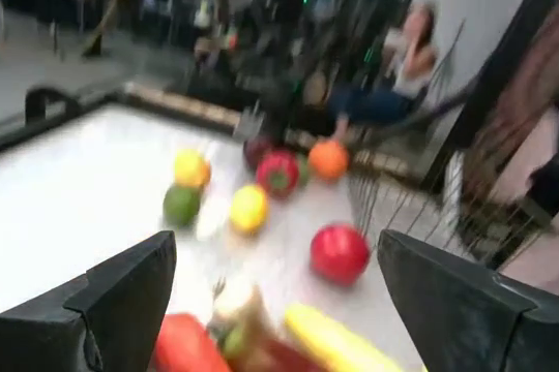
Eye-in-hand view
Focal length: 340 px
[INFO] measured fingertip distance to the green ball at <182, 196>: 317mm.
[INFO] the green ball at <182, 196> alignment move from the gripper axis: Left 90mm, then down 95mm.
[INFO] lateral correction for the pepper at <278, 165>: Right.
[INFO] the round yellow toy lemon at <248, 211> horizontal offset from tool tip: Left 8mm.
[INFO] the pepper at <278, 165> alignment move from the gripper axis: Right 39mm, then down 90mm.
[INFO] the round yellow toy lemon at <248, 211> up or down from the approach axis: Down.
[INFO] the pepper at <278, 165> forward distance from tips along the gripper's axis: 409mm.
